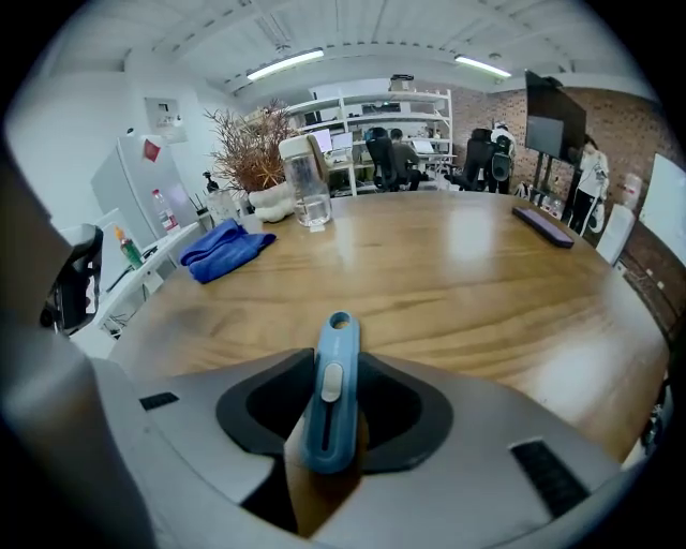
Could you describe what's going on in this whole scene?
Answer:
A gripper holds a blue utility knife with a pale slider over a round-edged wooden table in a bright office-like room. On the table are a cloth, a clear container, a dried plant in a white pot and a dark flat object. In the background there are people, office chairs, white shelves and a brick wall.
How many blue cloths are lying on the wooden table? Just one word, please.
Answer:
One
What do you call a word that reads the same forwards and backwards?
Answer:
A palindrome
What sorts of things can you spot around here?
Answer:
I can see a utility knife in a gripper, a wooden table, a blue cloth, a clear container, a dried plant, bottles, shelves, chairs, a large dark screen and some people.
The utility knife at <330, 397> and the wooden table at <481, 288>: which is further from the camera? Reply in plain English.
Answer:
Looking at the utility knife at <330, 397> and the wooden table at <481, 288>, the one further back is the wooden table.
